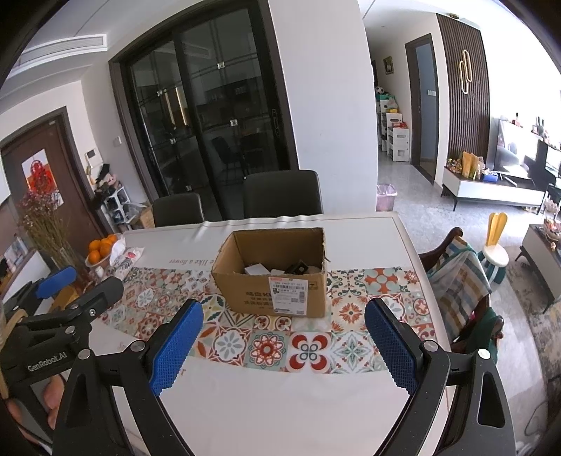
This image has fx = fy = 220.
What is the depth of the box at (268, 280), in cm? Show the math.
Physical size ≈ 20.2 cm
Opposite edges: (268, 229), (268, 314)
Size in the image = 314 - 229 = 85 px
Distance = focal length * physical size / size in the image = 220 * 20.2 / 85 = 52.3 cm
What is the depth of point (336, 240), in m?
0.680
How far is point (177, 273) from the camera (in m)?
0.680
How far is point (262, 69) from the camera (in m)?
1.162
